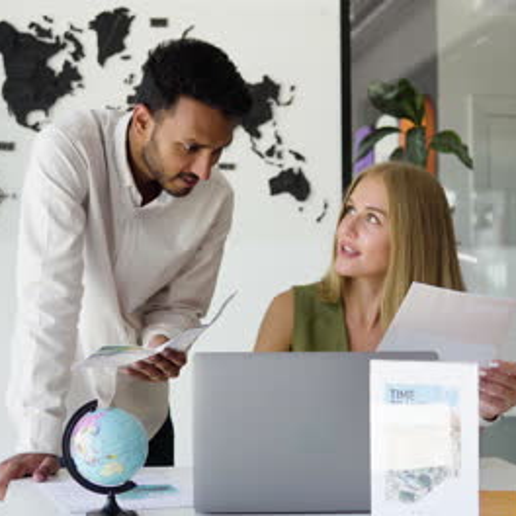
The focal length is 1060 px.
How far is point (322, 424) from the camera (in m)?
1.550
